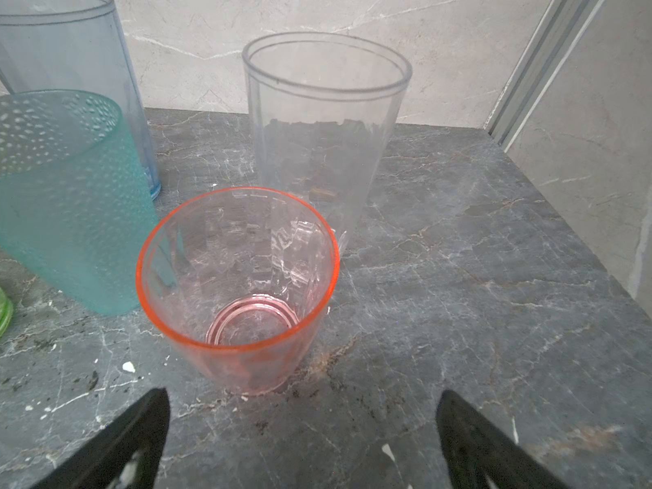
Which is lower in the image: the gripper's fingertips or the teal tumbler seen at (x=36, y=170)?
The gripper's fingertips.
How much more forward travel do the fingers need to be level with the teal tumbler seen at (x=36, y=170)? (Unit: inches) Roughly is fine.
2 inches.
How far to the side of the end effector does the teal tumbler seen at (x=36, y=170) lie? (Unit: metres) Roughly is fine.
Left by 0.10 metres.
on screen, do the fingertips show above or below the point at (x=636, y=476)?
Above.
